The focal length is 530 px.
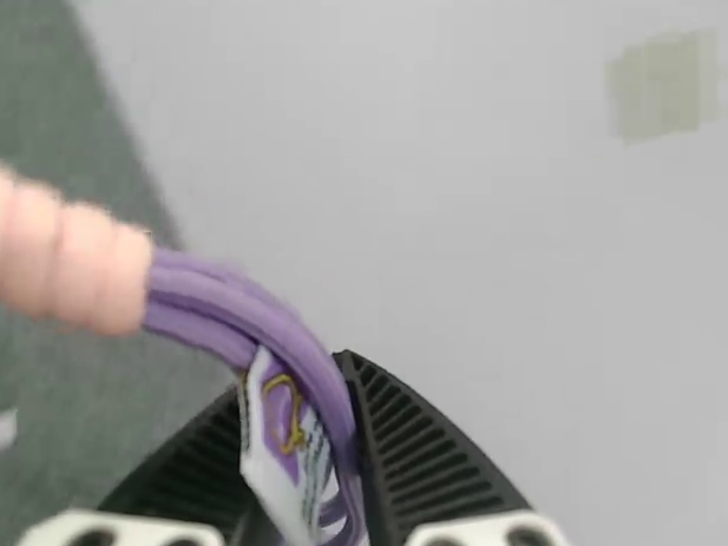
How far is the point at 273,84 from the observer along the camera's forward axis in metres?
0.32

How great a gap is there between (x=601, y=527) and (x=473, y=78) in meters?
0.32

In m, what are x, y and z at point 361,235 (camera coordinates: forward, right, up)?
(0.350, -0.002, 0.025)

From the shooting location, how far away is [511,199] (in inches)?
13.03

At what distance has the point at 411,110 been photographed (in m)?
0.32

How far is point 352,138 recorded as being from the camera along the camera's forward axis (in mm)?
329

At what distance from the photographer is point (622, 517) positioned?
380 millimetres

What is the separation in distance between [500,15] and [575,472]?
0.30 metres

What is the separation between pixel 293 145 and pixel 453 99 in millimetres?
101

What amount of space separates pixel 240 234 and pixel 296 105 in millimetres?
93

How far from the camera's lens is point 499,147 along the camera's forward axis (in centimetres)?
32.2

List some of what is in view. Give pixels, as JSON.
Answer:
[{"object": "small tag", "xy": [276, 448]}, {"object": "pink bead", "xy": [65, 264]}]

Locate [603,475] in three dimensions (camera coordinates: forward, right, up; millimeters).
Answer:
(371, 163, -138)

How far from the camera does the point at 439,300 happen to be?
1.154 feet

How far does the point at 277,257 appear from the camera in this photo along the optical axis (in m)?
0.36
